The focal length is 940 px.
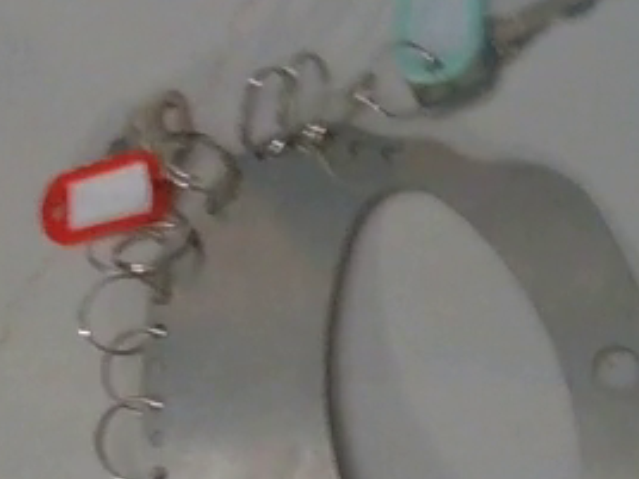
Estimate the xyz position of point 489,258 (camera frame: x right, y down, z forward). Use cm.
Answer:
(3.7, 0.5, 21.6)

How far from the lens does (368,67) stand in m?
0.25

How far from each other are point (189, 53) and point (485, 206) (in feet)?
0.35

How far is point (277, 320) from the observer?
9.18 inches

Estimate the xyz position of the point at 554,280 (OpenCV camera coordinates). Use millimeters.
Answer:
(49, 9, 208)

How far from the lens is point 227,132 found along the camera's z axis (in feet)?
0.86

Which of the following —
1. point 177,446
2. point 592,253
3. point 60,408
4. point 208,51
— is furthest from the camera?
point 208,51

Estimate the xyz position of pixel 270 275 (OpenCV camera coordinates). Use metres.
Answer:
(-0.013, 0.009, 0.239)

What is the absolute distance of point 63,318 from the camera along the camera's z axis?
264 millimetres

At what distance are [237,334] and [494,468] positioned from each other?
7.3 cm

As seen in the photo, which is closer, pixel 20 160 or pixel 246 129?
pixel 246 129

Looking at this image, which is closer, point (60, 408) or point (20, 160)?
point (60, 408)

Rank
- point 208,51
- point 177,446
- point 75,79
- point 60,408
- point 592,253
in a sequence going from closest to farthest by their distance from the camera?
point 592,253
point 177,446
point 60,408
point 208,51
point 75,79

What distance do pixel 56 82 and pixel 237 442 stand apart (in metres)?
0.14

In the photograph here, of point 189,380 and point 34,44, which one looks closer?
point 189,380

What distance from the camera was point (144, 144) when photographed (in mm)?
273

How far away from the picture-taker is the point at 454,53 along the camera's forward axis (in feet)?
0.79

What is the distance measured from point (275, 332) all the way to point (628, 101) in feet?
0.31

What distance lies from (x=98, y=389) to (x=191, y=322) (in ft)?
0.11

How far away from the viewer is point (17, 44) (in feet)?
1.04

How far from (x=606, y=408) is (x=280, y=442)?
73 millimetres

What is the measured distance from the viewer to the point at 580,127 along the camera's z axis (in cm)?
21.9

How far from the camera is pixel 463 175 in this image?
22.7cm
